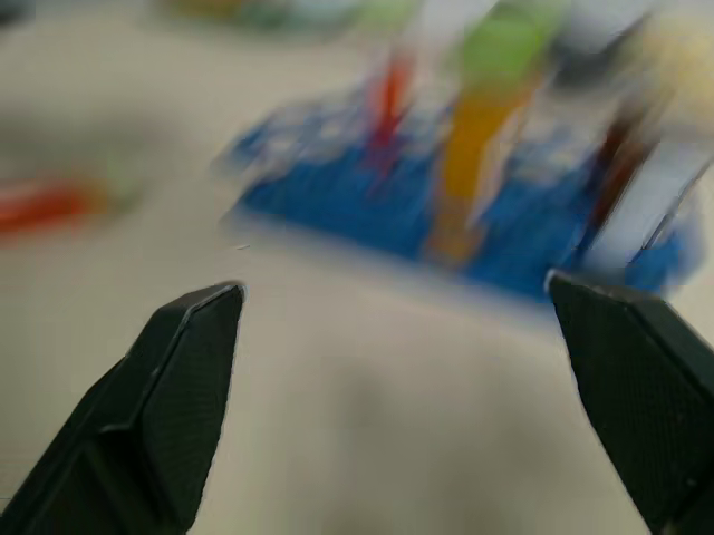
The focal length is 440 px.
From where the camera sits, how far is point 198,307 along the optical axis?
0.250 ft

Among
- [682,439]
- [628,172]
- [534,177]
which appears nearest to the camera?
[682,439]

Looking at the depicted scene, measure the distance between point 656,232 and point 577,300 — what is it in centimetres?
13.1

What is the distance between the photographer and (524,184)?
23.8 centimetres

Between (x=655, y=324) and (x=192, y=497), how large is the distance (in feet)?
0.26

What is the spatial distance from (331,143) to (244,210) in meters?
0.07

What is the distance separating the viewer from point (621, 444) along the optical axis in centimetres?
7.4

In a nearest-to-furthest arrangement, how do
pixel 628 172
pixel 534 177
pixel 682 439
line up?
1. pixel 682 439
2. pixel 628 172
3. pixel 534 177

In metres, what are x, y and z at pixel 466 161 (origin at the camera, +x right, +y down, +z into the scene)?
(0.052, -0.047, 0.199)

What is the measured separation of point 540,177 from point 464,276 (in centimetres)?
7.4

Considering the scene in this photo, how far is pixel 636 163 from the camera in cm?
17.1

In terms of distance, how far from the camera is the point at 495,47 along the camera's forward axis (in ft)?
0.54

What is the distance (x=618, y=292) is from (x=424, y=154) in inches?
7.63

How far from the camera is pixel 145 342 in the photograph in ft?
0.22

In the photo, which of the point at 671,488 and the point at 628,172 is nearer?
the point at 671,488

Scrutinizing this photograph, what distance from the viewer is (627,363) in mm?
72

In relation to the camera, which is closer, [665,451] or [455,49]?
[665,451]

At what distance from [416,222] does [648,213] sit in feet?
0.33

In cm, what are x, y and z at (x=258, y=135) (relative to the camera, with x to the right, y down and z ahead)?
(-5.7, -8.0, 27.2)

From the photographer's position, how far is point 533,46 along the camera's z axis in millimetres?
165

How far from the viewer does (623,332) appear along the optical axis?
7.3 cm

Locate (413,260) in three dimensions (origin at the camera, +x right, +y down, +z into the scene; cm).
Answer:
(3.3, -0.3, 23.4)

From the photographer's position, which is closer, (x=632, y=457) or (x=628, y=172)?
(x=632, y=457)
